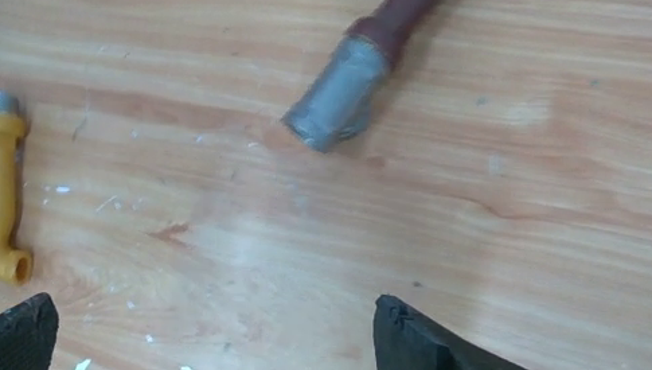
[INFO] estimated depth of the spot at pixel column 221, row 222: 29 cm
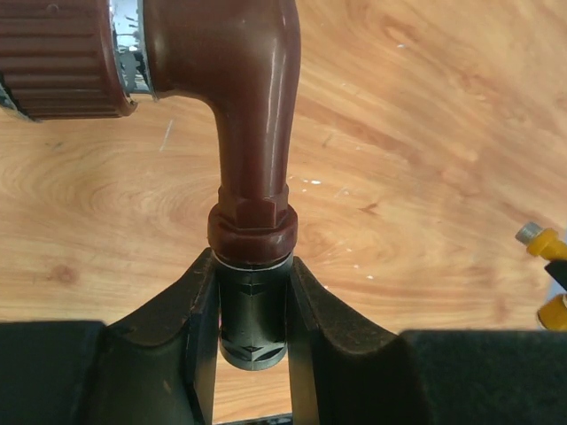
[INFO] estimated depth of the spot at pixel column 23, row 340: 3 cm
